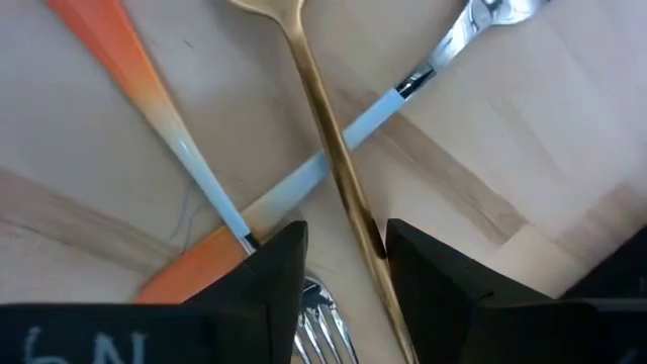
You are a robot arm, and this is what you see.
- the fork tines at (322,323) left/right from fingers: left 0.010 m
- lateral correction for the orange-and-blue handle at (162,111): left
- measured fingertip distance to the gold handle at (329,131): 0.038 m
